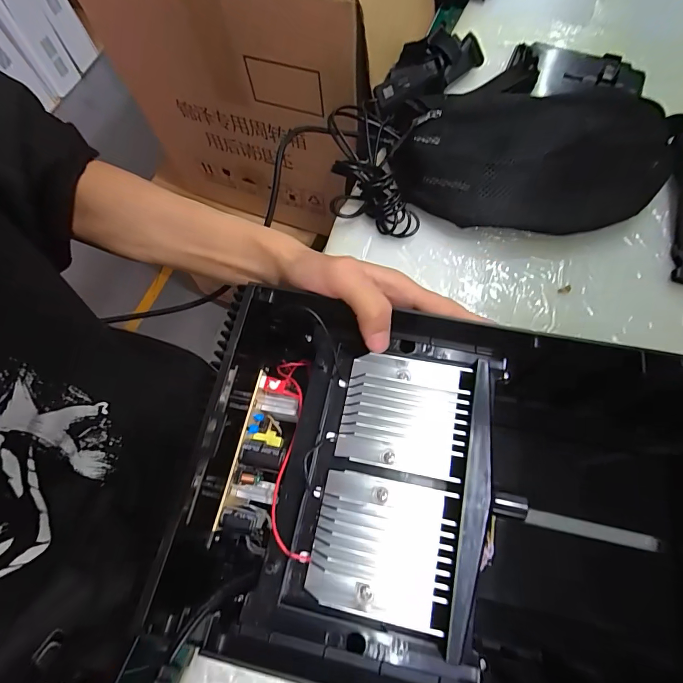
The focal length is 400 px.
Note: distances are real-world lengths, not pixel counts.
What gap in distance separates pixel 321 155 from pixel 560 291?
0.40m

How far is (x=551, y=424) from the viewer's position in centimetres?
32.8

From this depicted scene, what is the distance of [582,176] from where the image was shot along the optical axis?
0.37 metres

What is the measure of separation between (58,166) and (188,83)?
1.230 ft

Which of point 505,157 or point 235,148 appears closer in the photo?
point 505,157

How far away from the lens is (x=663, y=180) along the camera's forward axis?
39.5 cm

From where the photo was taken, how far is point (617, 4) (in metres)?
0.54

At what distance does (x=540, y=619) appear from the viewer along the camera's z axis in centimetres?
28.2

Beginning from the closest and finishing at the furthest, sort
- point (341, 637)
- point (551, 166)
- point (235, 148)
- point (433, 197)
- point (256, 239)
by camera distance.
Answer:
point (341, 637), point (256, 239), point (551, 166), point (433, 197), point (235, 148)

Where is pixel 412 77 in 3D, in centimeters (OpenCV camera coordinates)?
(7.9, -29.2, 44.0)

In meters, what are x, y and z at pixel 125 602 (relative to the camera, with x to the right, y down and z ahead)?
(-0.195, 0.236, 0.356)

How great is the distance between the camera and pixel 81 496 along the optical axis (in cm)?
31.0

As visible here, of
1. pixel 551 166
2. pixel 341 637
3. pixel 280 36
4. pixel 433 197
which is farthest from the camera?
pixel 280 36

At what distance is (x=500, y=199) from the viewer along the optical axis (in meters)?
0.38

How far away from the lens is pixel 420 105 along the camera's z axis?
1.343ft

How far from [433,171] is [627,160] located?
182mm

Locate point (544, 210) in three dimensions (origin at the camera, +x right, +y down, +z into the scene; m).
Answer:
(0.193, -0.125, 0.377)

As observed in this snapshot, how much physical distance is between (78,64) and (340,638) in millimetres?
2111

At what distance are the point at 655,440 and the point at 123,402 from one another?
1.429 feet

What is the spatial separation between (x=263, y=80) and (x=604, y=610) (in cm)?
66.7

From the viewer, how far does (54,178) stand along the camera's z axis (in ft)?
0.96

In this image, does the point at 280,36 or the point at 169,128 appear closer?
the point at 280,36
